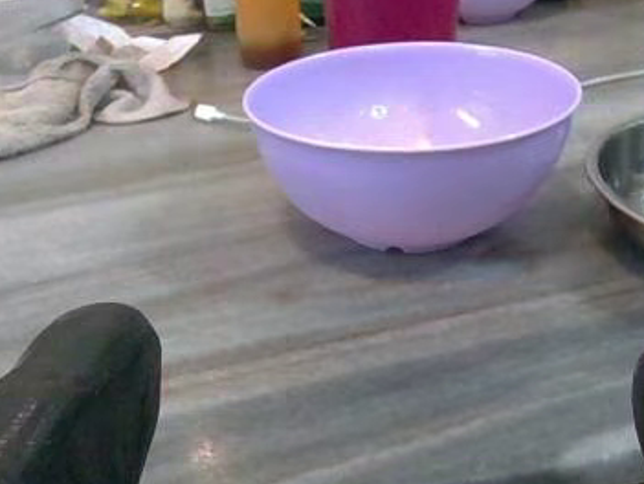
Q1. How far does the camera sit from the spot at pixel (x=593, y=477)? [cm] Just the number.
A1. 20.7

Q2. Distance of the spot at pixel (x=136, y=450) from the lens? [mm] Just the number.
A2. 92

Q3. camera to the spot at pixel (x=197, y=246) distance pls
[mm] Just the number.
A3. 332

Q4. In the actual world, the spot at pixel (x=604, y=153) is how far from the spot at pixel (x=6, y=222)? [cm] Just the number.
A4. 28.3

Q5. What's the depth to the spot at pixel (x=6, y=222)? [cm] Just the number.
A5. 37.0

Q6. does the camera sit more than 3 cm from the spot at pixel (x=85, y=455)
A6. yes

